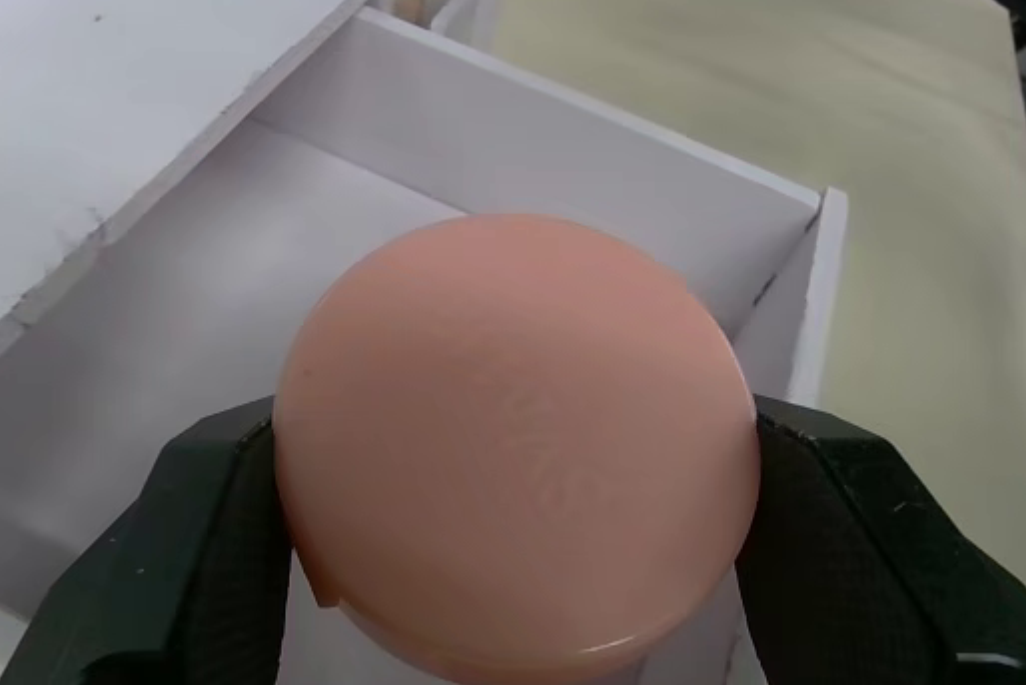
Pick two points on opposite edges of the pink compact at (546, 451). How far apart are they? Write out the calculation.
True size: about 5.0 cm
Edges: (276, 451), (757, 451)
Size in pixels = 757 - 276 = 481 px
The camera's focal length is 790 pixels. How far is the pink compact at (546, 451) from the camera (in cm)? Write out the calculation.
Depth = focal length * true size / size in pixels = 790 * 5.0 / 481 = 8.2 cm
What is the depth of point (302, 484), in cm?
7.7
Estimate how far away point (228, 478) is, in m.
0.072
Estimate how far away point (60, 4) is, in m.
0.146
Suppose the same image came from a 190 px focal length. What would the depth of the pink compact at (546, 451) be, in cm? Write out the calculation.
Depth = focal length * true size / size in pixels = 190 * 5.0 / 481 = 2.0 cm
